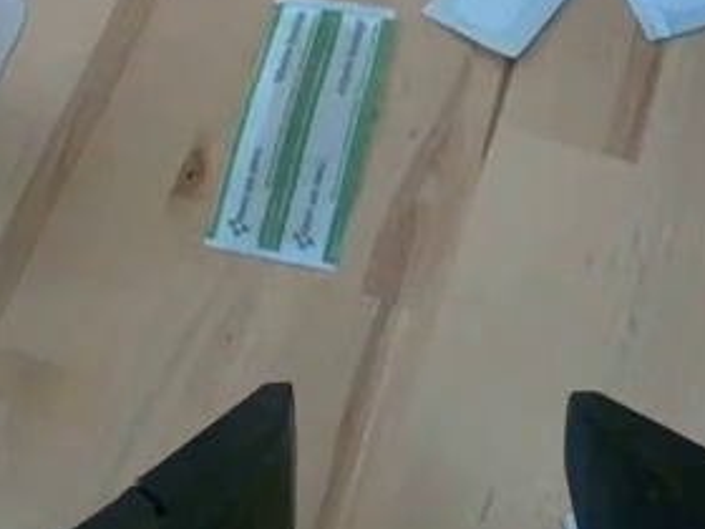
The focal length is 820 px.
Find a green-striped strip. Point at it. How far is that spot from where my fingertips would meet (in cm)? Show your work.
Where the fingertips would meet: pixel (443, 424), depth ≈ 11.0 cm
Green-striped strip: pixel (305, 162), depth ≈ 24.7 cm
Ahead = object depth - fingertip depth = 24.7 - 11.0 = 13.7 cm
Right of the fingertips ≈ -2.9 cm
Down from the fingertips ≈ -5.5 cm
Distance = sqrt(ahead^2 + right^2 + down^2) = sqrt(13.7^2 + (-2.9)^2 + (-5.5)^2) = 15.0 cm
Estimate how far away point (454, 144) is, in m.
0.248
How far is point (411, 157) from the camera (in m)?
0.247
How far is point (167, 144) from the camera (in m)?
0.252
